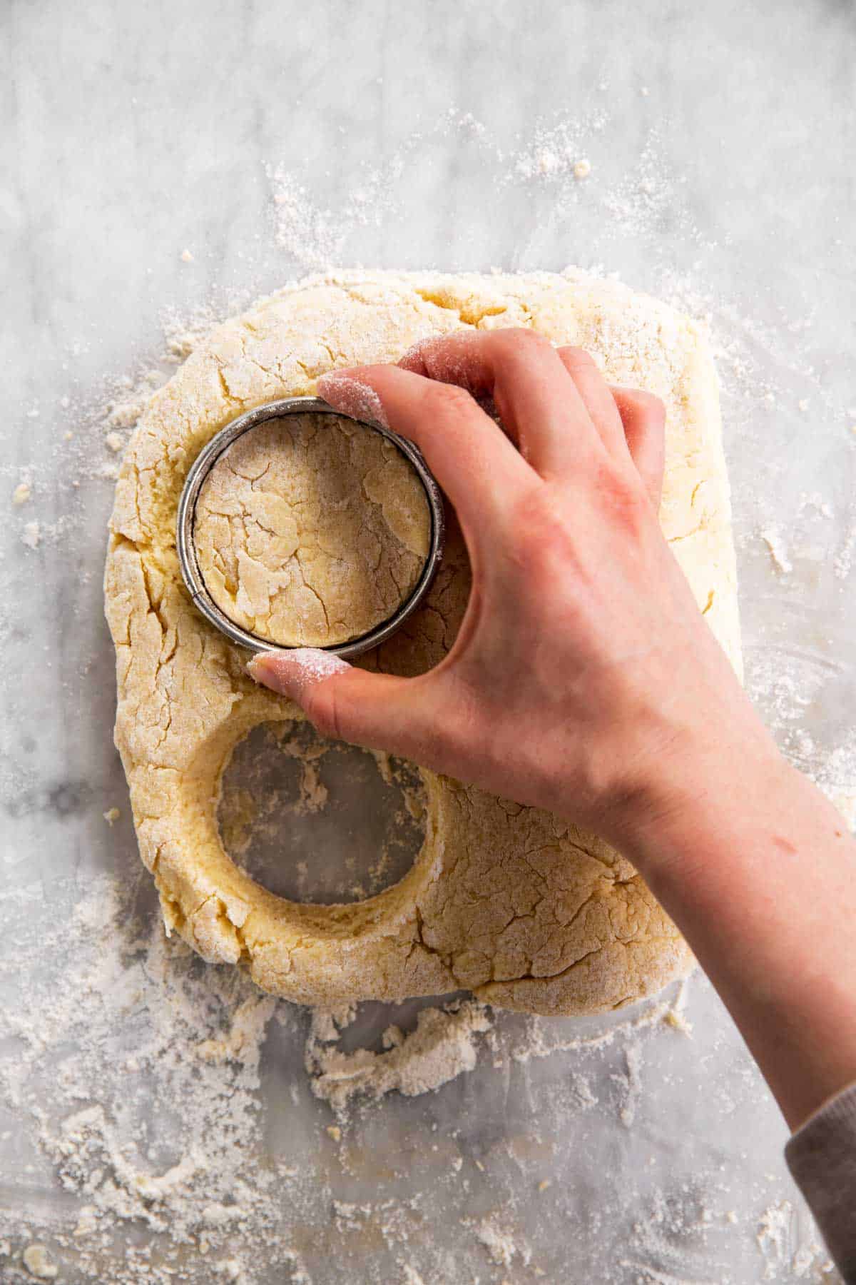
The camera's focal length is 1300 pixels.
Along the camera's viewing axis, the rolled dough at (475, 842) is 339 millimeters out.
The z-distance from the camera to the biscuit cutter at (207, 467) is 333 millimeters.
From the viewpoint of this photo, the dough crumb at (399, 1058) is 377 millimeters away.
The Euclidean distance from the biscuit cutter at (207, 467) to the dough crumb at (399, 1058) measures 178 millimeters.
